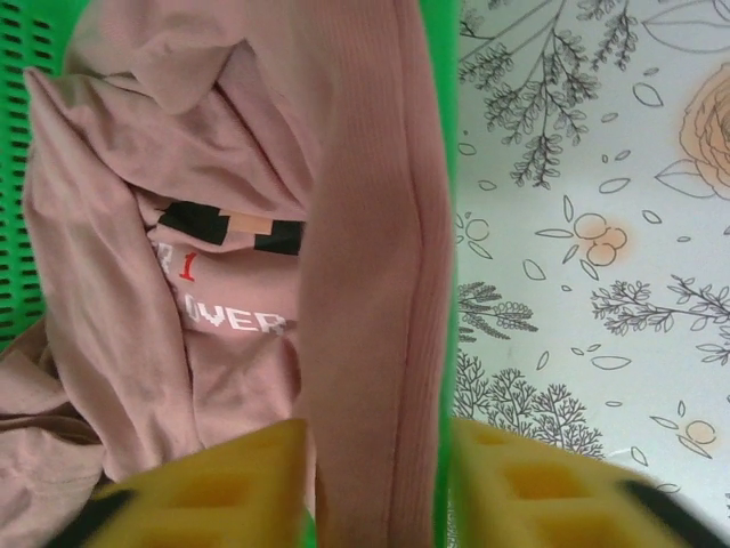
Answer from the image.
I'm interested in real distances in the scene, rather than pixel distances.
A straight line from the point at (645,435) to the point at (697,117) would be 10.0 cm long.
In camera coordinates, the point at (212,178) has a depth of 18.3 cm.
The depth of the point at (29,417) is 23.5 cm.
